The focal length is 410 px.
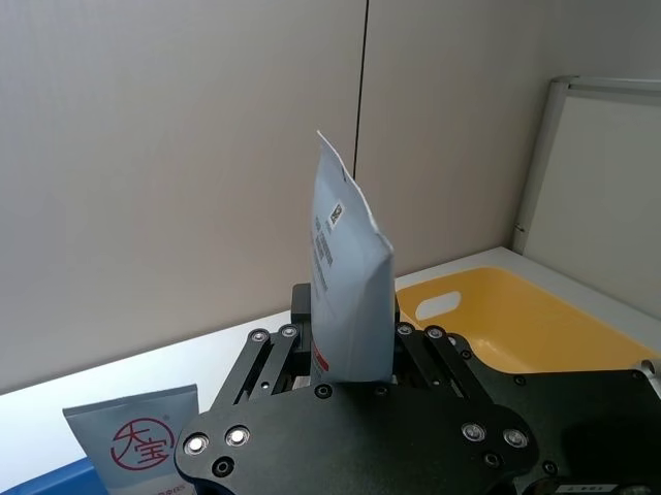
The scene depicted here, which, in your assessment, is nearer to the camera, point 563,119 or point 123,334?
point 123,334

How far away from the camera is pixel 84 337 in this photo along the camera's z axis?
49.5 centimetres

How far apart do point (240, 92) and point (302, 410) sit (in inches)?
17.46

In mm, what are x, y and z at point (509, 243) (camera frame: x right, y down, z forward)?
(431, -12, 971)

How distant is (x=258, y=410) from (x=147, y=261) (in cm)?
44.6

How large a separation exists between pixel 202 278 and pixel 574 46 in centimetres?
81.7

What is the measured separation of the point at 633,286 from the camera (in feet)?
2.365

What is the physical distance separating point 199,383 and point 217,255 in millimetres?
166

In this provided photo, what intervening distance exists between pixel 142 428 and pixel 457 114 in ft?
2.114

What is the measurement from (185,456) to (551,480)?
3.37 inches

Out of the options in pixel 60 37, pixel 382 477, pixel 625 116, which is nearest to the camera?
pixel 382 477

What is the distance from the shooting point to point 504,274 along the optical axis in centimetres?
56.2

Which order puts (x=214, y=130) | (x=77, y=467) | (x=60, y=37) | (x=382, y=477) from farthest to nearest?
(x=214, y=130) > (x=60, y=37) > (x=77, y=467) > (x=382, y=477)

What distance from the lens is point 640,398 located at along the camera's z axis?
0.120 m

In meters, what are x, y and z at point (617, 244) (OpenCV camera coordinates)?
(0.525, -0.007, 0.736)

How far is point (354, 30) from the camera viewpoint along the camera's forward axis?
0.518m

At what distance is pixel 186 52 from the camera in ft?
1.391

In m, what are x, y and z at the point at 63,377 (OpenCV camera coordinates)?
(-0.328, 0.159, 0.495)

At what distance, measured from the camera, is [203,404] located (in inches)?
18.28

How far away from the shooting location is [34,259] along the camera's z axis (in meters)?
0.428

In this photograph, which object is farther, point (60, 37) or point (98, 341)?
point (98, 341)

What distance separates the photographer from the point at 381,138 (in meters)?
0.621

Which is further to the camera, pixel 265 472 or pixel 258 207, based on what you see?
pixel 258 207
